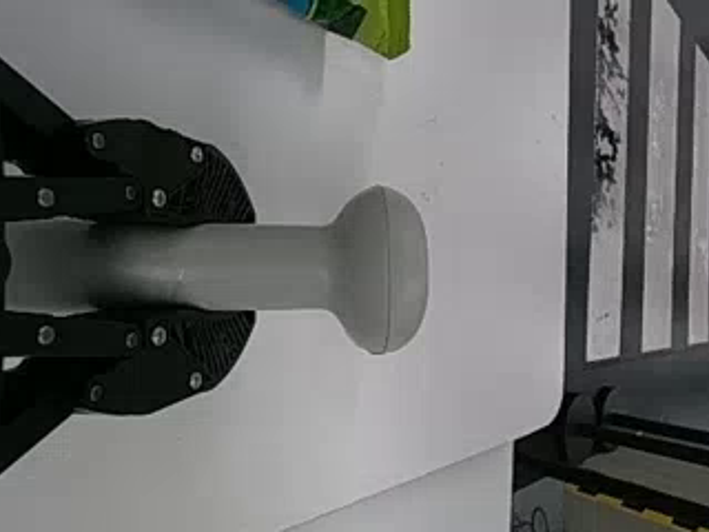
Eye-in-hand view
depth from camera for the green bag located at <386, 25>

Roughly 276 millimeters from the viewpoint.

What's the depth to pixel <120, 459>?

The camera is 235 millimeters from pixel <120, 459>.

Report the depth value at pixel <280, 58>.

Looks like 285 millimeters.

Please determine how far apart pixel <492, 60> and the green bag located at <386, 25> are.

Estimated: 182 millimeters.

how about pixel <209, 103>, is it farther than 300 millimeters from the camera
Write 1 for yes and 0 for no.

0

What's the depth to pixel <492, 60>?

The camera is 417 millimeters from pixel <492, 60>.

